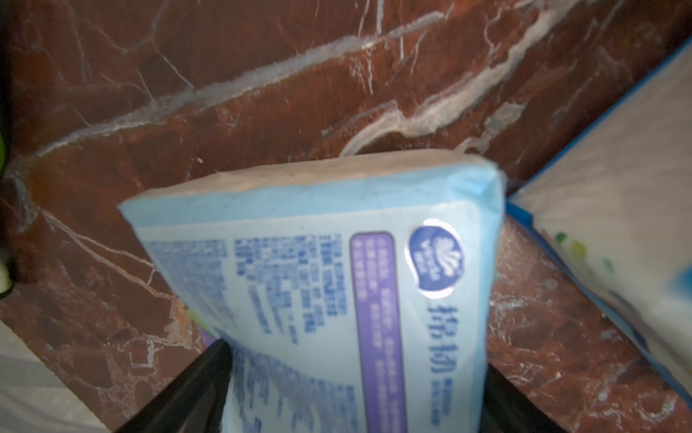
Q1. With depth held fixed, what translation aligns the gripper with the paler blue tissue pack at (330, 263), in m?
A1. left: 0.00, then up: 0.05

Q2. Work out how far the paler blue tissue pack at (330, 263) is from the camera's viewpoint. I need it in m. Digits only.
A2. 0.06

